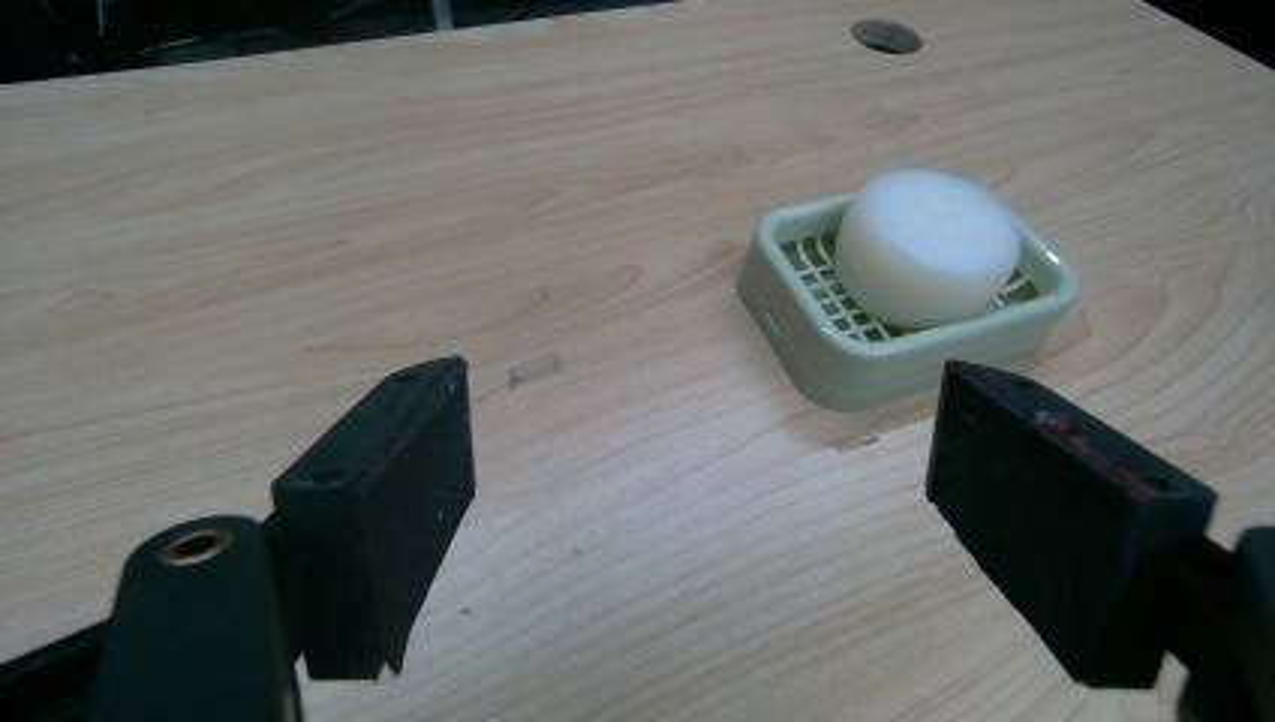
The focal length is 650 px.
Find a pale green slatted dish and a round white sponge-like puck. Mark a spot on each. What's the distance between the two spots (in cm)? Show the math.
Pale green slatted dish: pixel (789, 302), depth ~ 24.9 cm
Round white sponge-like puck: pixel (921, 245), depth ~ 23.8 cm
Gap across the image ~ 5.0 cm
Depth gap = 24.9 - 23.8 = 1.1 cm
Total distance = sqrt(gap across the image**2 + depth gap**2) = sqrt(5.0**2 + 1.1**2) = 5.1 cm
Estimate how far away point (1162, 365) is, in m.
0.28
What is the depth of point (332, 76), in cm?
36.6
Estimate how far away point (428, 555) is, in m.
0.08
